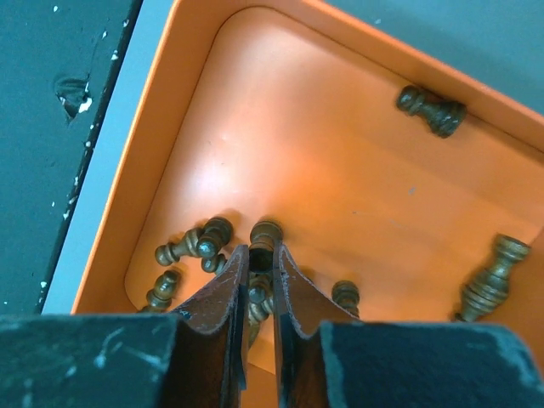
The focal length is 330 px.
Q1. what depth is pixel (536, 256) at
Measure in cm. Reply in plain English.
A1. In camera coordinates, pixel (536, 256) has a depth of 15.9 centimeters.

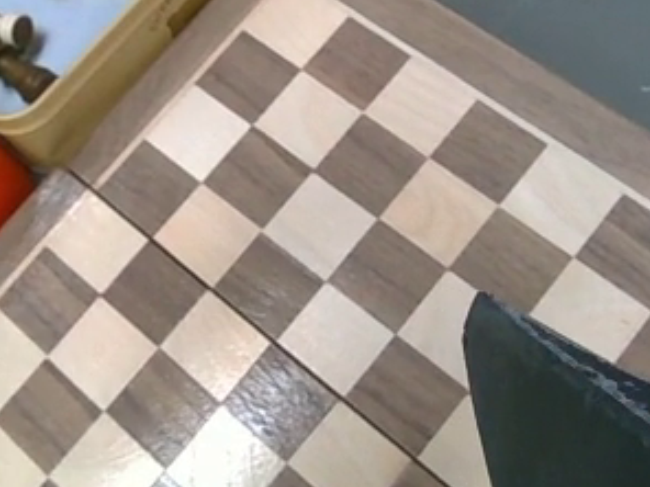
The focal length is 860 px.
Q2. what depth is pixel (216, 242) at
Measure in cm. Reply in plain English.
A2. In camera coordinates, pixel (216, 242) has a depth of 31.8 centimeters.

